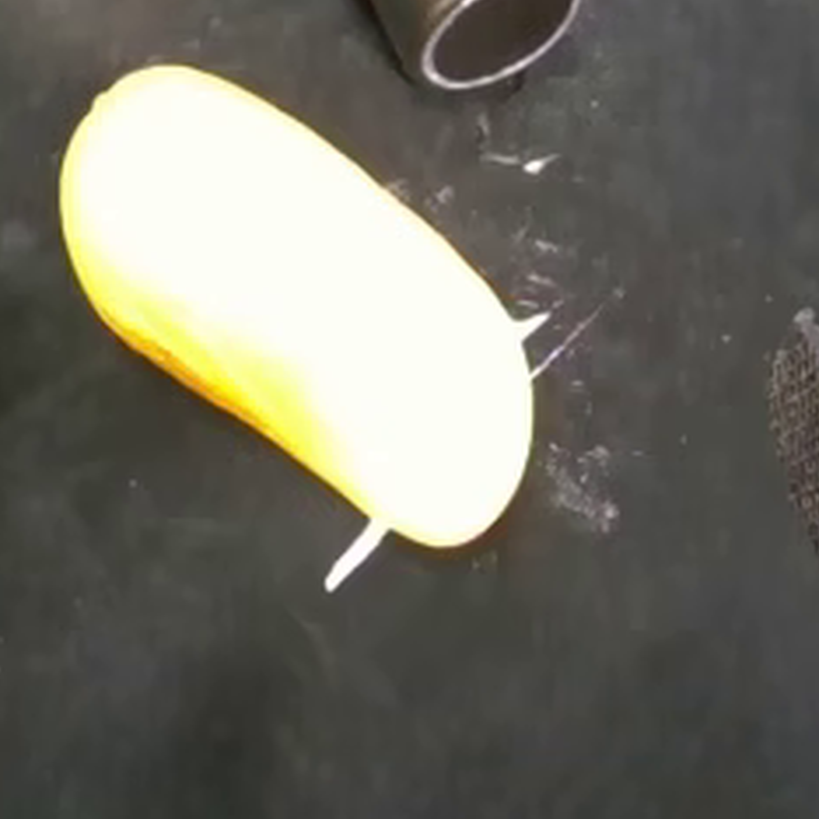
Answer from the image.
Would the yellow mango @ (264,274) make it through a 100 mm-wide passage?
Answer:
Yes.
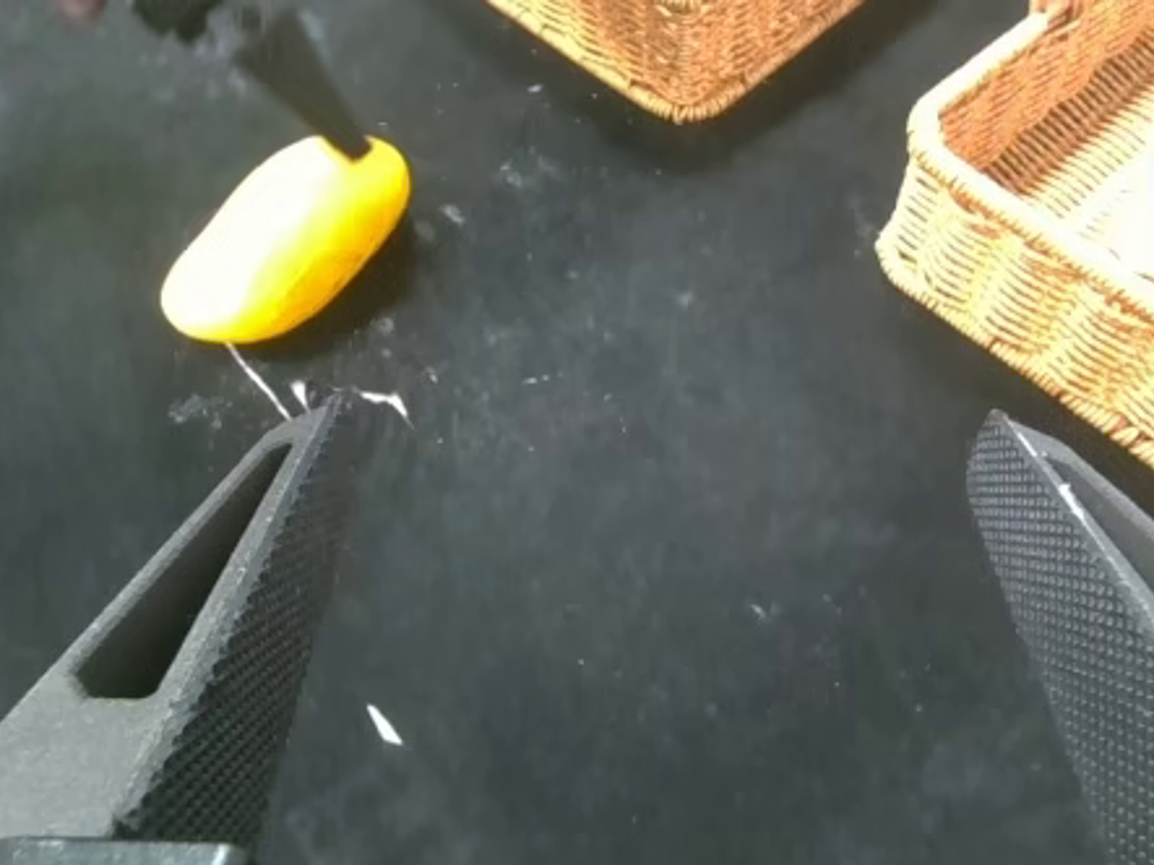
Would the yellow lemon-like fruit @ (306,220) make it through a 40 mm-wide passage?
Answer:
No.
